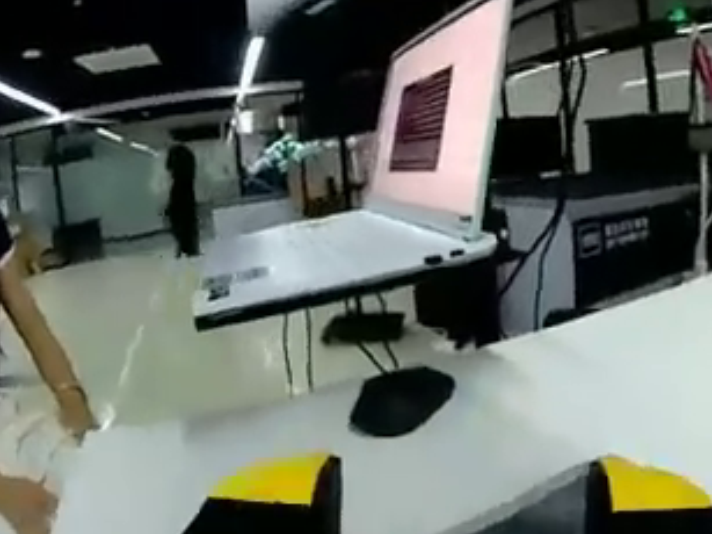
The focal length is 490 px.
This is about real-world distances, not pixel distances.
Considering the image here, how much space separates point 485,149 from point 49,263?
6876 mm

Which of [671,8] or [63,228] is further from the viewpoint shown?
[63,228]

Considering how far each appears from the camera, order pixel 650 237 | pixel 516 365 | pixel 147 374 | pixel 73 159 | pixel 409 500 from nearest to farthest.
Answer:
pixel 409 500 < pixel 516 365 < pixel 650 237 < pixel 147 374 < pixel 73 159

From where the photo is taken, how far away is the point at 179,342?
10.579 ft

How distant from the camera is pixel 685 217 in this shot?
2.17 metres

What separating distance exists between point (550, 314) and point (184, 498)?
205.8 cm

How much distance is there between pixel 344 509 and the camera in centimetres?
28.8

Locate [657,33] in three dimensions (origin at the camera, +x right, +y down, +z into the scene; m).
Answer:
(2.205, -1.768, 2.862)

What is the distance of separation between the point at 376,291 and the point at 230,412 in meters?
0.18

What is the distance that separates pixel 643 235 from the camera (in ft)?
6.86

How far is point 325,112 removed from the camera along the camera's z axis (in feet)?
8.20

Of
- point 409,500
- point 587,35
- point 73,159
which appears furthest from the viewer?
point 73,159

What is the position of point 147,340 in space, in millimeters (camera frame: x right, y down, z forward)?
(-1546, 539, 3341)

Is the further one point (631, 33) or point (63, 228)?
point (63, 228)

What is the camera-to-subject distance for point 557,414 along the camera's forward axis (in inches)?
13.92

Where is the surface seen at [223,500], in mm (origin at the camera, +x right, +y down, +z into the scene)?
(-26, 43, 82)

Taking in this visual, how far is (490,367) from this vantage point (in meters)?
0.46

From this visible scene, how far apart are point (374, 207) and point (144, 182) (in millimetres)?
5955

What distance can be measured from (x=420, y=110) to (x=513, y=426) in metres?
0.37

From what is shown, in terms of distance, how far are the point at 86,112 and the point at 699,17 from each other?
6647 mm

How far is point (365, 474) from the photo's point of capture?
32.4cm

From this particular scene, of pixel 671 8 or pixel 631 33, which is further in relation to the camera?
pixel 631 33

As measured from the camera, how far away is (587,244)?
2.00m
